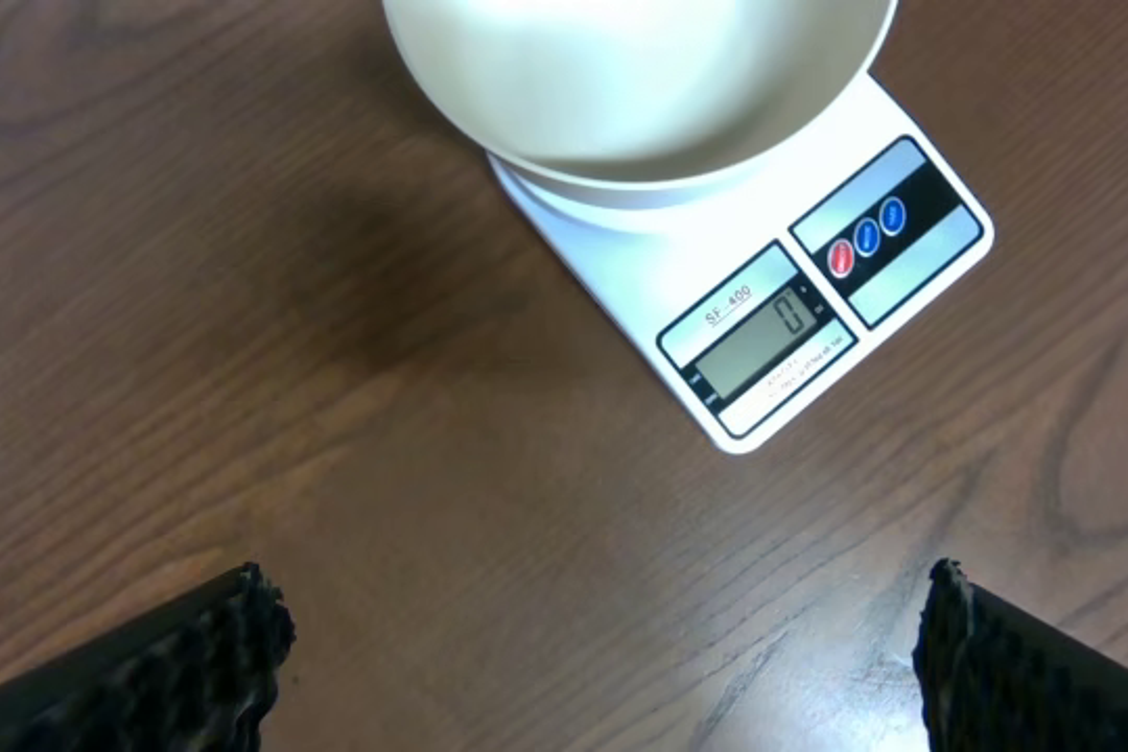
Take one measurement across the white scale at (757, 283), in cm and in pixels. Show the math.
True span ≈ 15.4 cm
Opposite edges: (611, 315), (882, 89)
Apparent span = sqrt((882 - 611)^2 + (315 - 89)^2) = 353 px
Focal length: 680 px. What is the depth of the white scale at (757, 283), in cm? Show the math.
Depth = focal length * true span / apparent span = 680 * 15.4 / 353 = 29.7 cm
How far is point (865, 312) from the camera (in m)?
0.288
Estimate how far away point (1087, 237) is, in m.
0.301
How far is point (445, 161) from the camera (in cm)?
31.9
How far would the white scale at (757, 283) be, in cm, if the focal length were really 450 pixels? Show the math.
Depth = focal length * true span / apparent span = 450 * 15.4 / 353 = 19.6 cm
